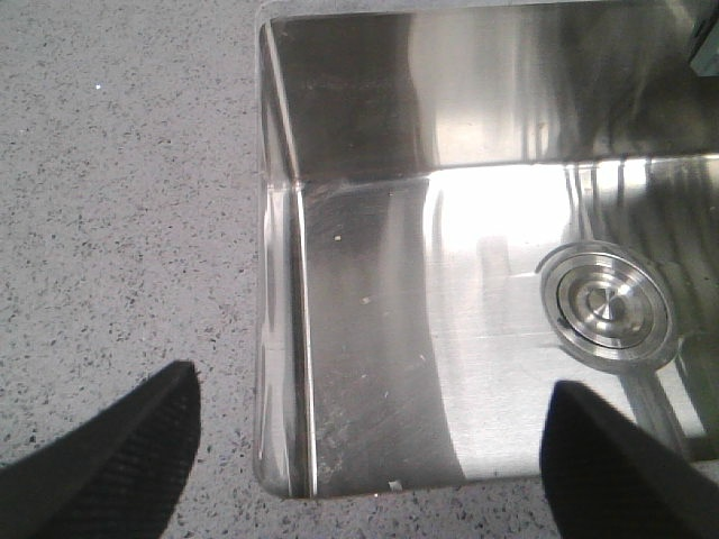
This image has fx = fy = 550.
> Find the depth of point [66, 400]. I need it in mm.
256
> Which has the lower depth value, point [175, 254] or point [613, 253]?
point [175, 254]
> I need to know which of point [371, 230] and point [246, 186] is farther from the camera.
point [371, 230]
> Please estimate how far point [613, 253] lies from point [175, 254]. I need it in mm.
423
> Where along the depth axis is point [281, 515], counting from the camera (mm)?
233
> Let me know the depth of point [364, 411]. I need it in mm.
445
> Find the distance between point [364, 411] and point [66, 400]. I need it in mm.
245
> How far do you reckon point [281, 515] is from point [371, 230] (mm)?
332
